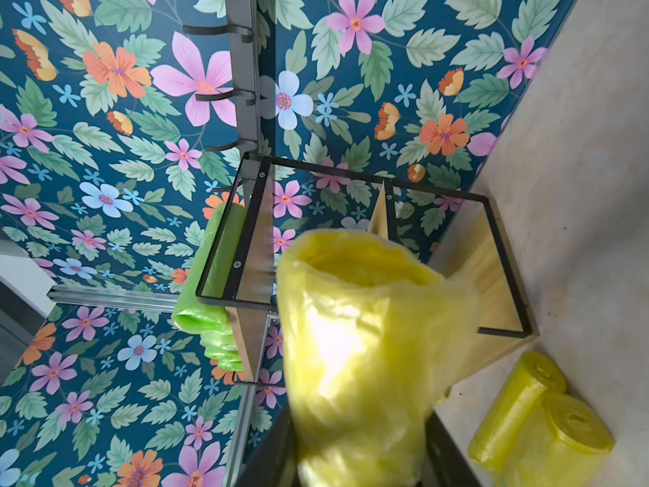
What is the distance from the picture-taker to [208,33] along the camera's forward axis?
371mm

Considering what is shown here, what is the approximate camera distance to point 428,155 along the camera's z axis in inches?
21.36

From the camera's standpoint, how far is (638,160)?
24.3 cm

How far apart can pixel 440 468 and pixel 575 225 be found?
0.339m

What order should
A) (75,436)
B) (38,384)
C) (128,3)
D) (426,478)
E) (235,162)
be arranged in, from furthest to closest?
1. (38,384)
2. (75,436)
3. (235,162)
4. (128,3)
5. (426,478)

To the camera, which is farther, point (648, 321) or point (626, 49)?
point (626, 49)

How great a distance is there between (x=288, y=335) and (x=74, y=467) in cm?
88.6

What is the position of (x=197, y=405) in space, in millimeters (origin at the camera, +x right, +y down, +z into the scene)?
(-304, 367, 769)

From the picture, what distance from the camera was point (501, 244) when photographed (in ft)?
1.317

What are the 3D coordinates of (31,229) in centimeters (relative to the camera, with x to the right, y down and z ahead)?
(-63.4, -2.8, 71.9)

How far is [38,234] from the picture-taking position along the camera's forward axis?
2.400 feet

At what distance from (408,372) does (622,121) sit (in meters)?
0.346

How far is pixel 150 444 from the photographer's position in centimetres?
71.6

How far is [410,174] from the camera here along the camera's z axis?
0.574 metres

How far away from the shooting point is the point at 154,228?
0.707 meters

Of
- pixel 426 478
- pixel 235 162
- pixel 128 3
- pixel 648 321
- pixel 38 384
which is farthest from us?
pixel 38 384

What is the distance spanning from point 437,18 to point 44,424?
104.3cm

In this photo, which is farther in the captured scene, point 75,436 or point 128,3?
point 75,436

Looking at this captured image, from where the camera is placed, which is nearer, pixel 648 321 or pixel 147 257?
pixel 648 321

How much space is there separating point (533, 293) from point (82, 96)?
69.0 centimetres

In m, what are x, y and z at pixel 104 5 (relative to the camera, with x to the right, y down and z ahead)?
(-0.279, -0.283, 0.414)

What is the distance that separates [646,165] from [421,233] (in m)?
0.436

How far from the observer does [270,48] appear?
441mm
